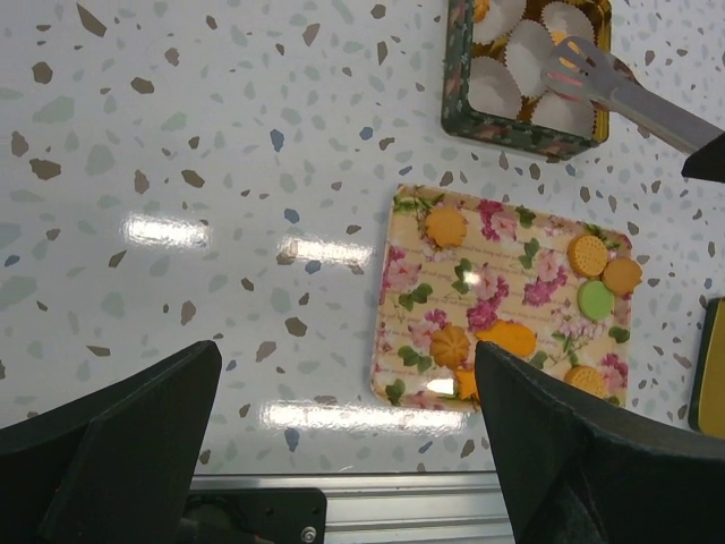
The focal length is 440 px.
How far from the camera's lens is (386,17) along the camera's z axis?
458 mm

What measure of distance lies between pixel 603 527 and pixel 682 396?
1.883ft

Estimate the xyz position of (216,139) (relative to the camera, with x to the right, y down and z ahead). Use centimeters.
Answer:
(-13.8, -12.3, 39.8)

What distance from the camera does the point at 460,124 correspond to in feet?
1.437

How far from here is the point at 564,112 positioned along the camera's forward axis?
484mm

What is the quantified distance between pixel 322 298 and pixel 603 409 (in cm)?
33.7

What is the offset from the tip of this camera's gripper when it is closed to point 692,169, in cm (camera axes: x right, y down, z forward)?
(21.5, -9.3, 13.2)

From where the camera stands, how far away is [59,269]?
353 millimetres

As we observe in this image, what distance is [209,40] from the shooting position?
1.327 ft

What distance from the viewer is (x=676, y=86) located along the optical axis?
0.569 meters

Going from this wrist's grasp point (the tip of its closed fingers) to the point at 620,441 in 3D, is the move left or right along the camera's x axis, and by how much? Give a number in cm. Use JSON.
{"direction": "right", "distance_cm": 4.7}

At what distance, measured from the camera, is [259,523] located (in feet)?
1.222

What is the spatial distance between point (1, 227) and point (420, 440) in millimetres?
402

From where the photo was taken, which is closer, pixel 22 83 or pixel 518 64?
pixel 22 83

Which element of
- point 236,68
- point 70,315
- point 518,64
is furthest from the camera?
point 518,64

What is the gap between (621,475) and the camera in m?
0.066

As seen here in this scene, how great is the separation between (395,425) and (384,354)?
2.72 inches

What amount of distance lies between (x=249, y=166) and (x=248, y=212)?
0.142 ft

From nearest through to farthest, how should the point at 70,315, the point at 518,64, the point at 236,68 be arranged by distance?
the point at 70,315
the point at 236,68
the point at 518,64

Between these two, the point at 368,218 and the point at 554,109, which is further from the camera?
the point at 554,109

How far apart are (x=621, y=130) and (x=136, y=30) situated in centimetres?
53.7

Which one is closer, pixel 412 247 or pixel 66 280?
pixel 66 280

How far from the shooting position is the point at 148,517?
3.86 inches

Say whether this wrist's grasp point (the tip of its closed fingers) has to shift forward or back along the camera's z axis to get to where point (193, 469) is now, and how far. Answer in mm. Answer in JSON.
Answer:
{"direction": "back", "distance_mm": 24}

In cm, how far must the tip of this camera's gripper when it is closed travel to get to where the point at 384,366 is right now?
27.9

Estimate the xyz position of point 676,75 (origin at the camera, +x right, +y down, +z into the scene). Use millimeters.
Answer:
(401, -262, 570)

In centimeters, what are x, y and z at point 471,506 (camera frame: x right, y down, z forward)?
(10.1, 22.7, 43.2)
